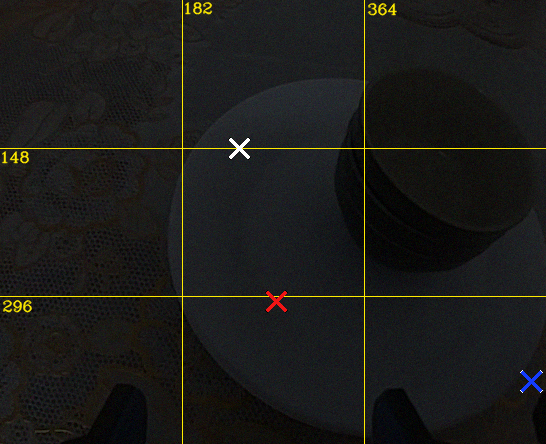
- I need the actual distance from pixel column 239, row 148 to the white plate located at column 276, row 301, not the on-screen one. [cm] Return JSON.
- {"result_cm": 6.2}
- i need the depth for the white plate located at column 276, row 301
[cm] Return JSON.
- {"result_cm": 16.4}
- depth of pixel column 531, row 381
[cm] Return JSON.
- {"result_cm": 18.4}
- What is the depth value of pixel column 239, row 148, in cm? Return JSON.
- {"result_cm": 18.7}
